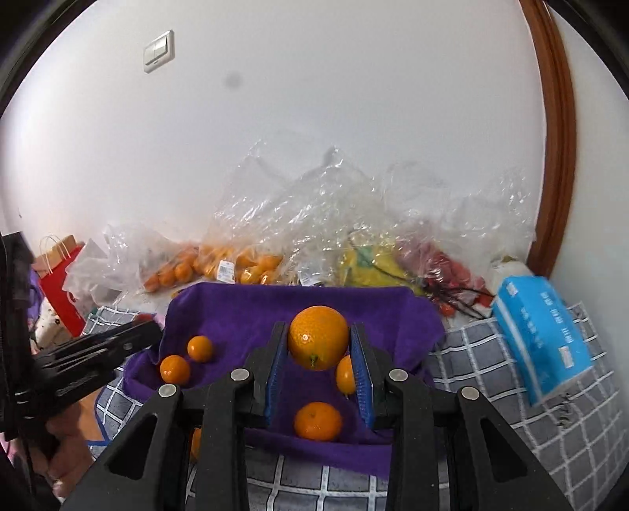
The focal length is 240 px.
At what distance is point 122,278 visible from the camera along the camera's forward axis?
12.84 inches

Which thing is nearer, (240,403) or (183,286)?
(240,403)

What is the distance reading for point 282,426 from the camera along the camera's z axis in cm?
20.0

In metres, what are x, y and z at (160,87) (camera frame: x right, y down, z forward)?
(-0.332, -0.377, 0.318)

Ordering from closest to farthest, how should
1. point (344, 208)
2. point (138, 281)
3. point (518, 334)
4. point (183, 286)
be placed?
point (518, 334), point (344, 208), point (138, 281), point (183, 286)

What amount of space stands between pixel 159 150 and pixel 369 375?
22.28 inches

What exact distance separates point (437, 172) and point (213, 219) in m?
0.405

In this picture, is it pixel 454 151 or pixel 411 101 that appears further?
pixel 454 151

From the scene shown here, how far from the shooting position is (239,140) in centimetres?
38.1

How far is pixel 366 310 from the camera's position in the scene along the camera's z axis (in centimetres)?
30.8

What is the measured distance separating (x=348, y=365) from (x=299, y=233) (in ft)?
0.755

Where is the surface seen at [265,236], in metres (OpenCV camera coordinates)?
(-0.091, -0.052, 0.403)

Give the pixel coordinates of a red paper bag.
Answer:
[59, 283]

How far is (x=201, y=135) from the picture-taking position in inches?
14.89

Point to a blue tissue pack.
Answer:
[542,334]

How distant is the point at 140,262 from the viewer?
340 millimetres

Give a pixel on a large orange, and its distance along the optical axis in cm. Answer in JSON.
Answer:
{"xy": [318, 338], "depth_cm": 10.6}

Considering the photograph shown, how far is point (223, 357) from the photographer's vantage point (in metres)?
0.278

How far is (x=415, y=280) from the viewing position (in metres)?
0.317

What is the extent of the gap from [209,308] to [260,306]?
8.6 cm
